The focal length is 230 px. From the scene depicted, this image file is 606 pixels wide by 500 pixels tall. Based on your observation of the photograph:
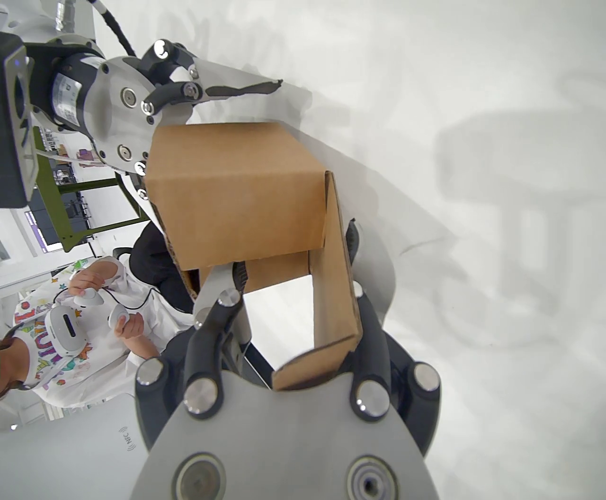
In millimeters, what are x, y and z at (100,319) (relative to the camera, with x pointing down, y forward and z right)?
(252, 702, -631)

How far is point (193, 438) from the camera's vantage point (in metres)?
0.048

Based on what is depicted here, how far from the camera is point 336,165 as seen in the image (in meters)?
0.156

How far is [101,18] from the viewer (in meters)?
0.331

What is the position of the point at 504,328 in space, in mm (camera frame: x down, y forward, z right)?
(49, 117, 120)

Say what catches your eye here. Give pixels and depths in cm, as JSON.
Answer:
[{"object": "carton", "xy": [236, 189], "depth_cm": 9.8}]

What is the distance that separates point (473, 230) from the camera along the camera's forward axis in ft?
0.372

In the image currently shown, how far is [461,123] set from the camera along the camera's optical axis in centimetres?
10.1

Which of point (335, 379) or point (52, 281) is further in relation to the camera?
point (52, 281)

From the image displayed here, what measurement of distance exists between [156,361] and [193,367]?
15 mm

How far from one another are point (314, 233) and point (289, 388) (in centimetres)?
7.2

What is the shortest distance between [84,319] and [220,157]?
2.956ft

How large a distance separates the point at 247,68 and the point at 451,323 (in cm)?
24.2

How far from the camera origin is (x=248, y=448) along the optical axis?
4.7 cm

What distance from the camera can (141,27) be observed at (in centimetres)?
26.0

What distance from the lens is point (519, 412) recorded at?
4.90 inches

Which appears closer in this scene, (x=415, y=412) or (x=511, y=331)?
(x=415, y=412)
